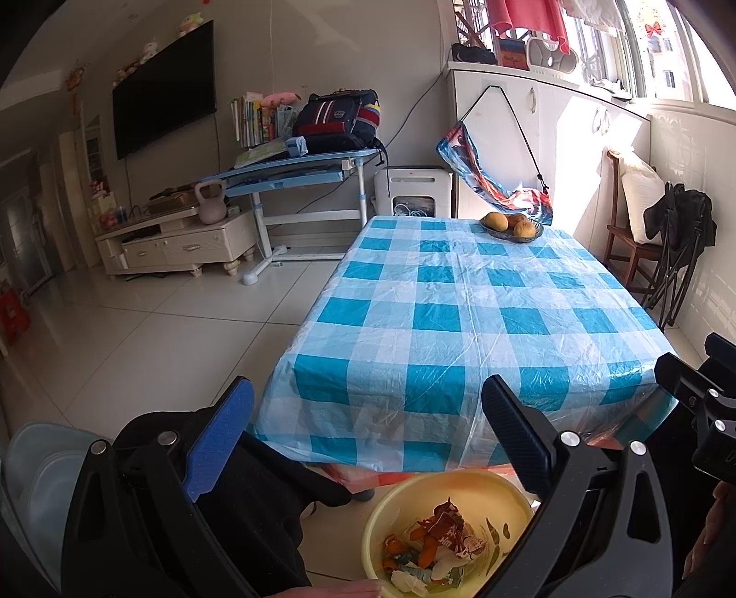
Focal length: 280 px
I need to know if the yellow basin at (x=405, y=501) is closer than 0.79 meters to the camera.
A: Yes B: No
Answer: A: Yes
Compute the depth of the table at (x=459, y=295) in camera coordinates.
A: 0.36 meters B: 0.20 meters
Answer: A: 0.36 meters
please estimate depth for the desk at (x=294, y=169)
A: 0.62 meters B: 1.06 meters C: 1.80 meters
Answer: B: 1.06 meters
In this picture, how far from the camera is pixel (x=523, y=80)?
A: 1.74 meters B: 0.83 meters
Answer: B: 0.83 meters
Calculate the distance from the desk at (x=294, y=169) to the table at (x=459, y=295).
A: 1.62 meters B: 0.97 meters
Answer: B: 0.97 meters
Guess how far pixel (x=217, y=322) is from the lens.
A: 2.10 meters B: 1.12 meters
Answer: B: 1.12 meters
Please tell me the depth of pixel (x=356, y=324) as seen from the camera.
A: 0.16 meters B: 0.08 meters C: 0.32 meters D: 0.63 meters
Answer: C: 0.32 meters
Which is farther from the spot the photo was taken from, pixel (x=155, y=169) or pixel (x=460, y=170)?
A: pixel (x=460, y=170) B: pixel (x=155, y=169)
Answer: B: pixel (x=155, y=169)
